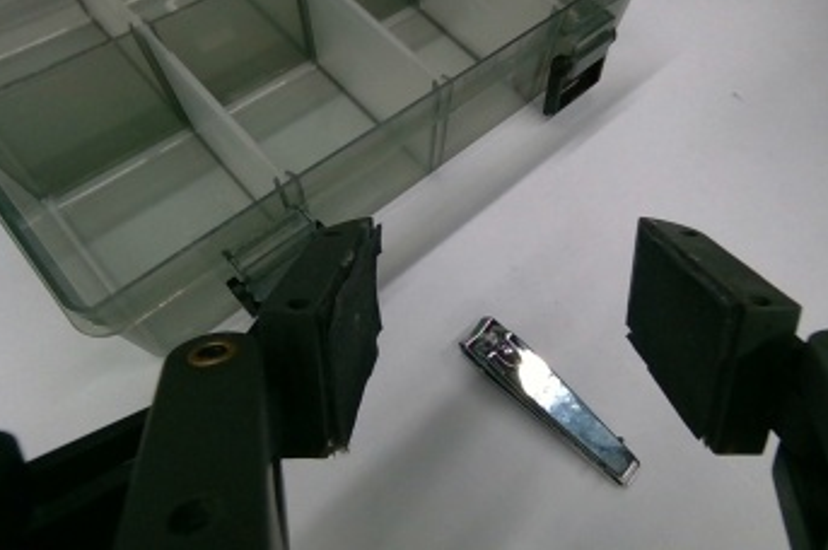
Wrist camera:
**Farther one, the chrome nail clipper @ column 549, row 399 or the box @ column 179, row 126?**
The box

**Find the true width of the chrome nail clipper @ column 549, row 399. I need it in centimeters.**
1.2 centimeters

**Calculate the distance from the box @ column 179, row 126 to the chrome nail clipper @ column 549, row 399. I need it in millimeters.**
141 millimeters

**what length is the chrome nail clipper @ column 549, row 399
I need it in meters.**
0.055 meters

